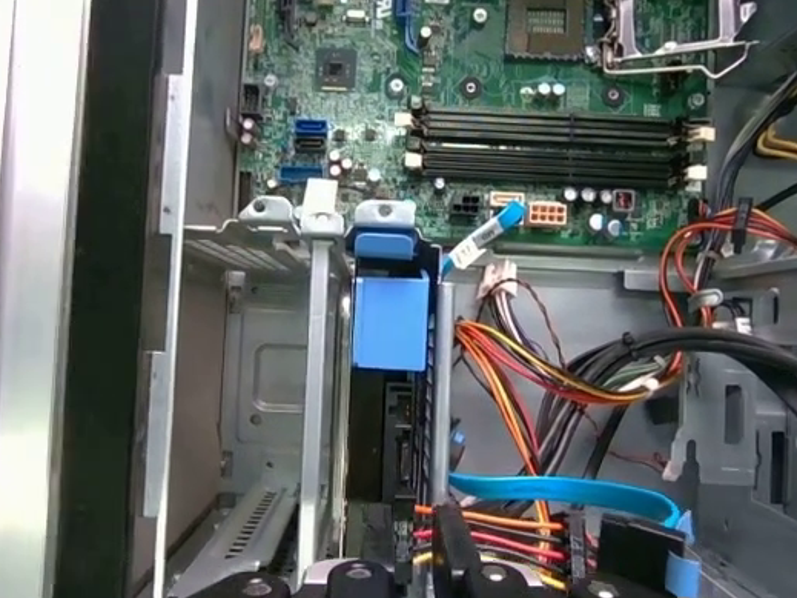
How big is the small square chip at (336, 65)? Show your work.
Actual size ≈ 2.3 cm
Endpoints: (336, 49), (336, 91)
Size in pixels = 91 - 49 = 42 px
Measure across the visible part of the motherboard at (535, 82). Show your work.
Actual size ≈ 24.8 cm
Endpoints: (245, 79), (707, 85)
Size in pixels = √((707 - 245)² + (85 - 79)²) = 462 px
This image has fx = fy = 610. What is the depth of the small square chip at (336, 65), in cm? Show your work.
Depth = focal length · actual size / size in pixels = 610 · 2.3 / 42 = 33.4 cm
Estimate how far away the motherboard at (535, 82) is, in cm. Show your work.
Depth = focal length · actual size / size in pixels = 610 · 24.8 / 462 = 32.7 cm
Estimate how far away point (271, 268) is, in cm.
30.4
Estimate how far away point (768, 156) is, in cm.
29.2
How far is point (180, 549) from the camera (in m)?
0.24
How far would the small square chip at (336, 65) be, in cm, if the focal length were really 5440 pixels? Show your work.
Depth = focal length · actual size / size in pixels = 5440 · 2.3 / 42 = 297.9 cm
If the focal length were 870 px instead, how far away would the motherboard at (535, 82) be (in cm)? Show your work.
Depth = focal length · actual size / size in pixels = 870 · 24.8 / 462 = 46.7 cm
